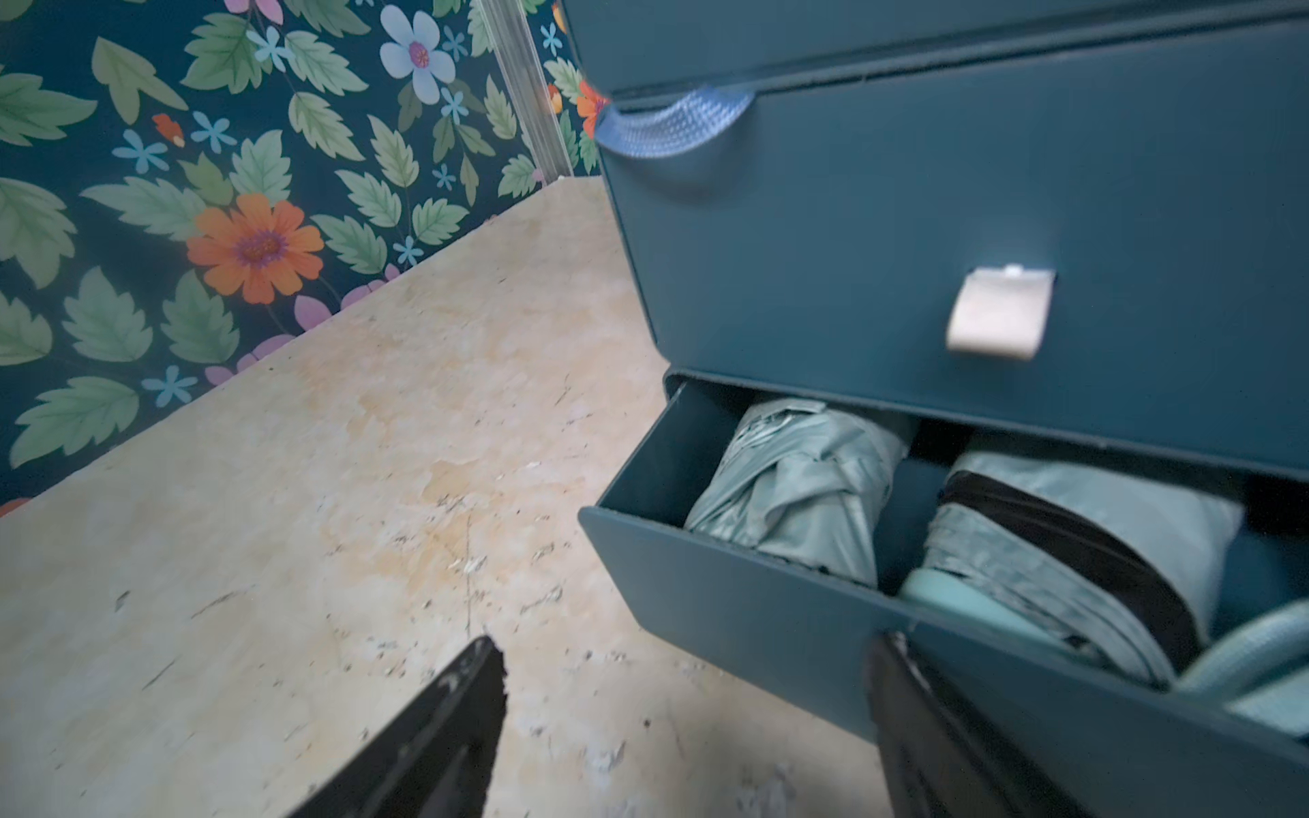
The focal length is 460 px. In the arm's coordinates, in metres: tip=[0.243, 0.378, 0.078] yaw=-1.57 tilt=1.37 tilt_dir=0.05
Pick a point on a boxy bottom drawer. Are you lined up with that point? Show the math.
Boxy bottom drawer: pixel (743, 587)
Going straight down, the gripper lands at: (721, 772)
Error right in the image: about 0.016 m
Error up in the image: about 0.020 m
Image right, in the arm's axes = (cos(yaw), sin(yaw)) = (cos(-1.57), sin(-1.57)) = (0.001, -1.000)
Image up, in the arm's axes = (-sin(yaw), cos(yaw)) = (1.000, 0.001)
Move = error right * image right + error up * image up = 0.016 * (0.001, -1.000) + 0.020 * (1.000, 0.001) = (0.020, -0.016) m
New position = tip + move = (0.243, 0.378) + (0.020, -0.016) = (0.263, 0.362) m
Distance to move = sqrt(0.020^2 + (-0.016)^2) = 0.026 m
Lined up (within 0.02 m)? 0.026 >= 0.02, so no
